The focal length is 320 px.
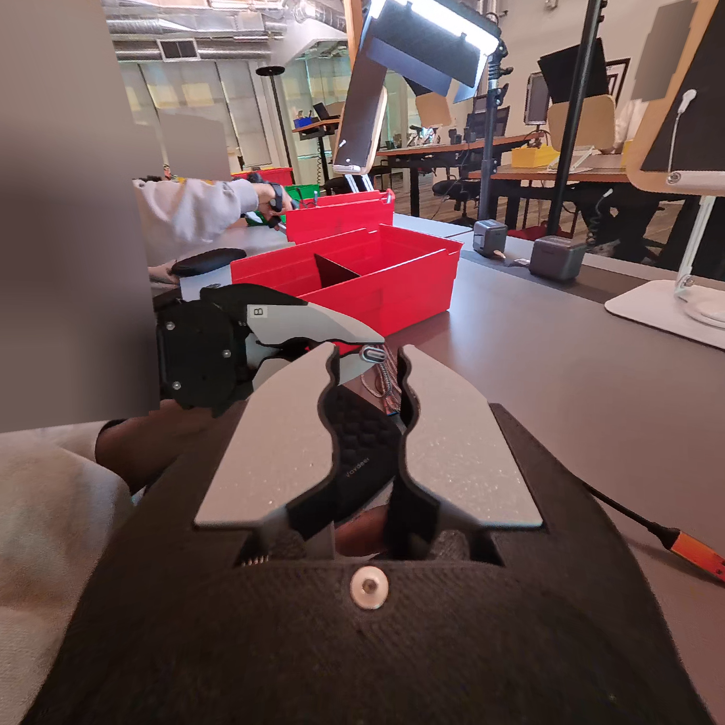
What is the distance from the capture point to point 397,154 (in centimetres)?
266.4

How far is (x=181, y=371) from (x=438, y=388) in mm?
186

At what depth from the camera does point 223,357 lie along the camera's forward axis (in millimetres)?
214

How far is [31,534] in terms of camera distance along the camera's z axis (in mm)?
162

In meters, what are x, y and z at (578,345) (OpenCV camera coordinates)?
(0.271, -0.021, 0.392)

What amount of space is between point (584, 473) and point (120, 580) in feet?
0.978

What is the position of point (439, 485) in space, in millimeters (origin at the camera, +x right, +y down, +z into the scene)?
(17, 27, 69)

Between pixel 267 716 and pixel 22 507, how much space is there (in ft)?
0.687

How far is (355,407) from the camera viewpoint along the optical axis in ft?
1.043

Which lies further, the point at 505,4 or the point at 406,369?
the point at 505,4

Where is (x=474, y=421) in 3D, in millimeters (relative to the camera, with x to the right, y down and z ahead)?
(31, 16, 87)

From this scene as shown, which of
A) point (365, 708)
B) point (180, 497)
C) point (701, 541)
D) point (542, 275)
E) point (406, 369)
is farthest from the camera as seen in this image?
point (542, 275)

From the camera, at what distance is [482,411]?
9.1 cm

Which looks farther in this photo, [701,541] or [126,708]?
[701,541]

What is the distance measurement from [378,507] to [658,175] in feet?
1.691

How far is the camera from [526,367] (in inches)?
14.53

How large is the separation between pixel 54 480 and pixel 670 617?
364mm

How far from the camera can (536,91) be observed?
2.445 metres

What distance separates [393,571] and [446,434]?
0.038m

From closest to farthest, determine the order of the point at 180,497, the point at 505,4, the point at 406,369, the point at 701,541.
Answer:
1. the point at 180,497
2. the point at 406,369
3. the point at 701,541
4. the point at 505,4

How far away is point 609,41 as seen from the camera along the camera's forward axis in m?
3.512

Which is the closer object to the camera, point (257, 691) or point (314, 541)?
point (257, 691)

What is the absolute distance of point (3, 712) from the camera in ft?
0.375
